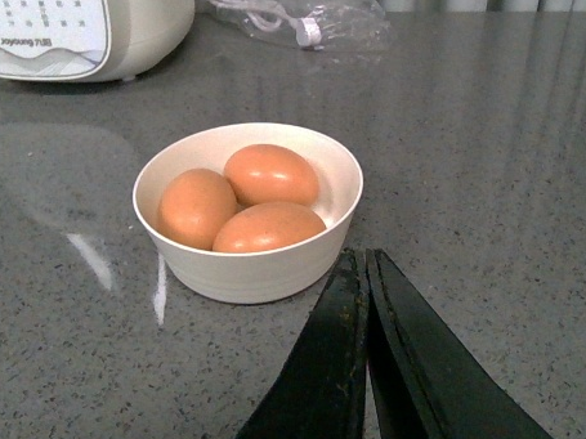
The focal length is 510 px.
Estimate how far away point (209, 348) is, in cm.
23.2
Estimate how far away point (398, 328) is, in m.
0.075
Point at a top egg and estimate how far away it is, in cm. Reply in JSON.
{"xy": [265, 173], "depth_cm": 28.6}
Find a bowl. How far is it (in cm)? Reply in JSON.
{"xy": [265, 276], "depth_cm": 23.0}
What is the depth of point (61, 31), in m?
0.420
